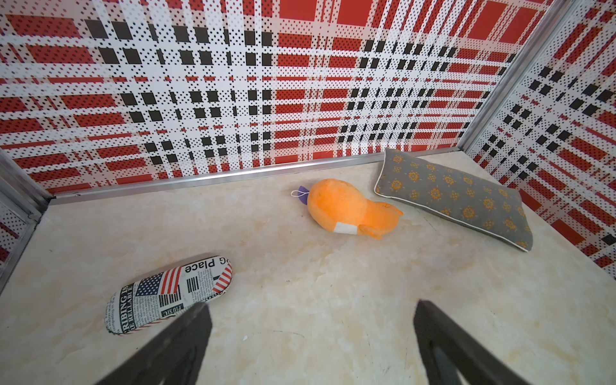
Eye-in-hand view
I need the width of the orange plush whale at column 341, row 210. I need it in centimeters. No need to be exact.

8

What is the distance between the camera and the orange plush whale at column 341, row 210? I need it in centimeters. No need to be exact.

40

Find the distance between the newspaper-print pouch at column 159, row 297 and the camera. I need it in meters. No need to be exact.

0.31

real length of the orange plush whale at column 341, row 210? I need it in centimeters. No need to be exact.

18

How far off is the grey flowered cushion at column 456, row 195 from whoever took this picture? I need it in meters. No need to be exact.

0.52

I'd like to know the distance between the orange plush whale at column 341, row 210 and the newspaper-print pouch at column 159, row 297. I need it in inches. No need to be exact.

12

